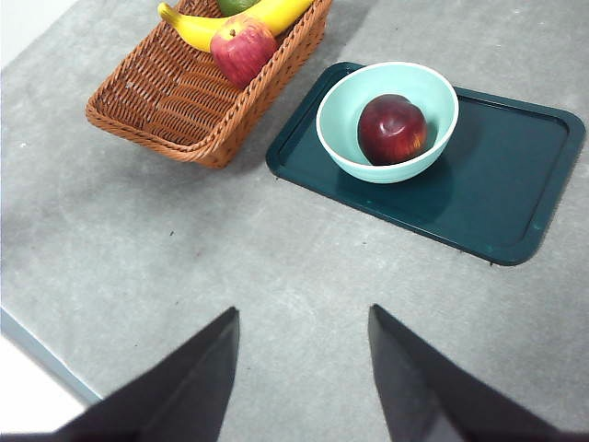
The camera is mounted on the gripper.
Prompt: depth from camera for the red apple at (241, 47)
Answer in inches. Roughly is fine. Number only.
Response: 17

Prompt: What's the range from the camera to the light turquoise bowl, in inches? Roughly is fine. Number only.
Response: 16

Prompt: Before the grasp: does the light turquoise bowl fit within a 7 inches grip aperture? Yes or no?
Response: Yes.

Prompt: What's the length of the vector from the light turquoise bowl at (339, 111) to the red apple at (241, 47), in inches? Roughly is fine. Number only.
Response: 5

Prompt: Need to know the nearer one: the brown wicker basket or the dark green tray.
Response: dark green tray

